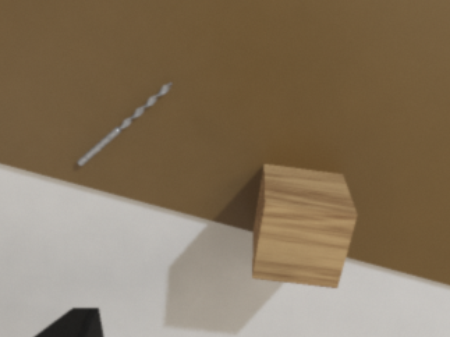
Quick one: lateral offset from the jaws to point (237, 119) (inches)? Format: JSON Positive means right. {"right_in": -0.7}
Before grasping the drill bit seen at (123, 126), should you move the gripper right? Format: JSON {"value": false}
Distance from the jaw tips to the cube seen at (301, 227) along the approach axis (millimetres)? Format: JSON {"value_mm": 66}
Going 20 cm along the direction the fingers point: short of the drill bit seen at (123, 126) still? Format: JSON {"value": false}
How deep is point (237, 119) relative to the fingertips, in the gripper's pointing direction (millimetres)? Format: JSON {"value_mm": 102}
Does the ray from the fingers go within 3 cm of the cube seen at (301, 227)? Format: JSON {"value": true}
